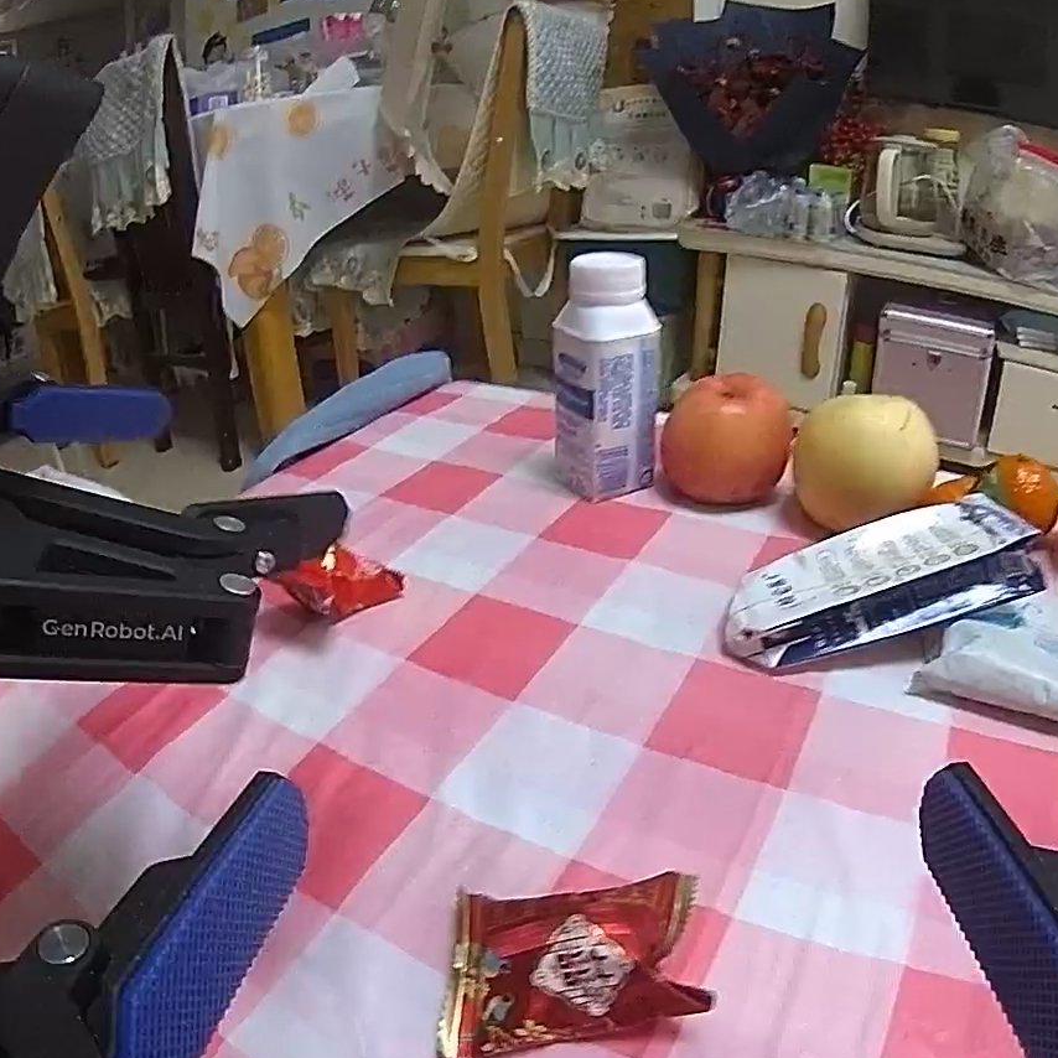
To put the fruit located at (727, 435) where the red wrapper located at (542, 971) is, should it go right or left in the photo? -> Left.
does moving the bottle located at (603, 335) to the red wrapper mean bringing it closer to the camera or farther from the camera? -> Closer.
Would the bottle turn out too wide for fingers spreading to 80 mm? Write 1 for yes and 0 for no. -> 0
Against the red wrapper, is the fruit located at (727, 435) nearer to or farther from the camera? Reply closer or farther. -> Farther.
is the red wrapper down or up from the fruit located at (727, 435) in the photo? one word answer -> Down.
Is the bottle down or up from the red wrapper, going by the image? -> Up.
